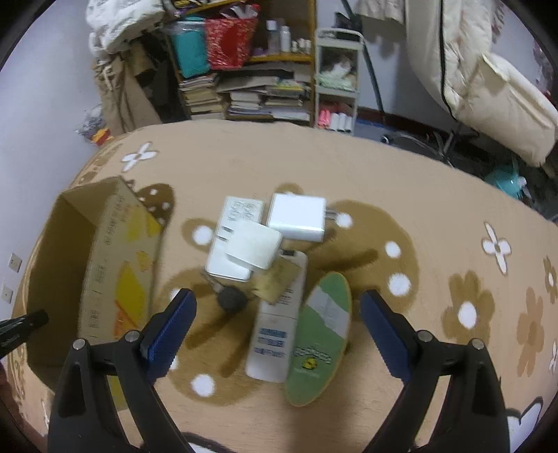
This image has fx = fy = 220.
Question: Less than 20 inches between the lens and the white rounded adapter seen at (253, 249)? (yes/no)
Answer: yes

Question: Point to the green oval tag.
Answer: (321, 335)

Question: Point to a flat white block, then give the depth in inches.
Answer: (227, 268), 9.0 inches

